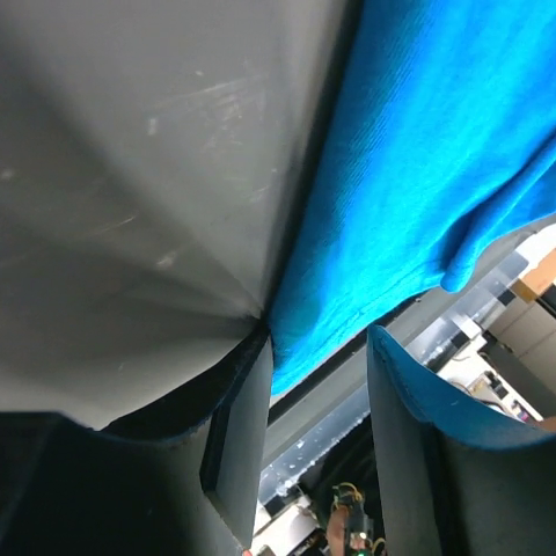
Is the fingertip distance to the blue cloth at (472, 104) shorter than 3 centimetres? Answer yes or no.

no

